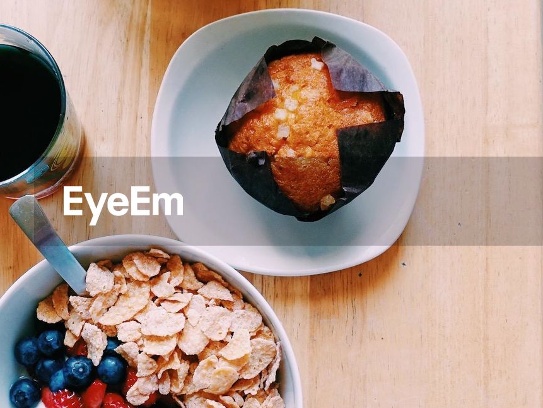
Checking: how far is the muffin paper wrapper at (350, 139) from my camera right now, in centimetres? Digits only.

41.8

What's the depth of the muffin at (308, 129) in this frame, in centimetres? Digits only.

42.1

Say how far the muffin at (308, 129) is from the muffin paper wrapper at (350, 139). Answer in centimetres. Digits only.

1.6

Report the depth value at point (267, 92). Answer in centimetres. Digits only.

42.2

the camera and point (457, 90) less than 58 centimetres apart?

Yes.

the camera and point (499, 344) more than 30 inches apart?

No.

